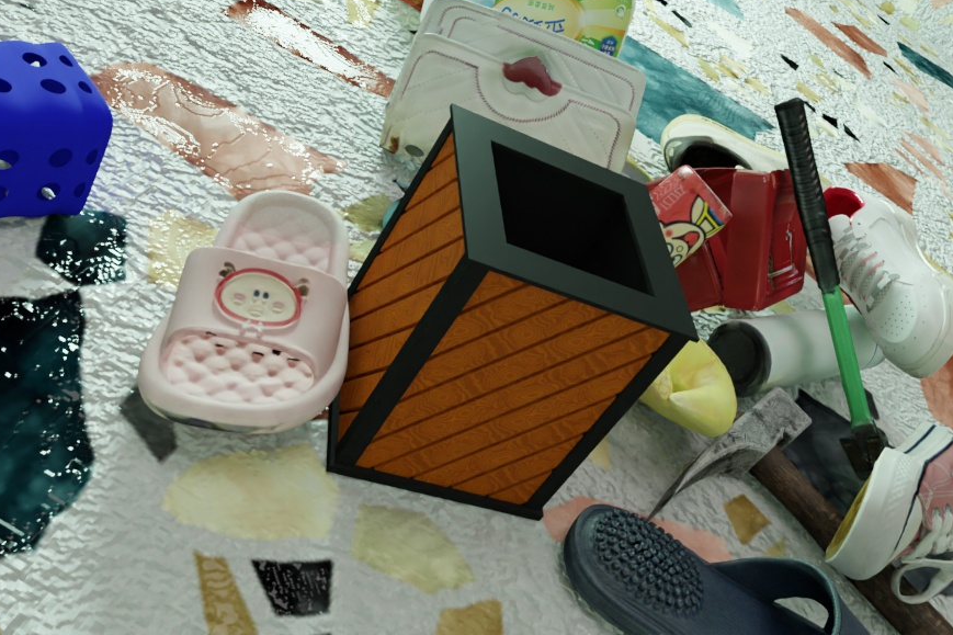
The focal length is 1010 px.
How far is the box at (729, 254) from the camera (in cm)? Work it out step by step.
Opposite edges: (665, 236), (804, 236)
Physical span across the line of sight: about 12.7 cm
Span in the image = 804 - 665 = 139 px
Depth = focal length * physical span / span in the image = 1010 * 12.7 / 139 = 92.3 cm
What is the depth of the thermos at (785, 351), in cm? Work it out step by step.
Opposite edges: (722, 362), (869, 330)
Physical span across the line of sight: about 13.6 cm
Span in the image = sqrt((869 - 722)^2 + (362 - 330)^2) = 150 px
Depth = focal length * physical span / span in the image = 1010 * 13.6 / 150 = 91.6 cm
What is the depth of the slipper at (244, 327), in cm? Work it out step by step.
Opposite edges: (257, 192), (257, 434)
Physical span across the line of sight: about 14.2 cm
Span in the image = 434 - 192 = 242 px
Depth = focal length * physical span / span in the image = 1010 * 14.2 / 242 = 59.3 cm
